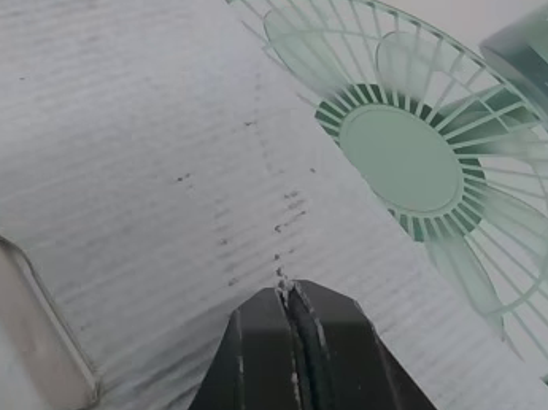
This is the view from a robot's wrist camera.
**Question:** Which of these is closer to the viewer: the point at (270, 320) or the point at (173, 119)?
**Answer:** point at (270, 320)

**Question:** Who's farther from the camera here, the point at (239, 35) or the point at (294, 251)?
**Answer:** point at (239, 35)

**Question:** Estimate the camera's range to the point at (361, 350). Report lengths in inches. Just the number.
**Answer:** 3

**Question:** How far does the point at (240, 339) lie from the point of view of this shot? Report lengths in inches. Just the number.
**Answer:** 3

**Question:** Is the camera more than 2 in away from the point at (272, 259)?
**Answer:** yep

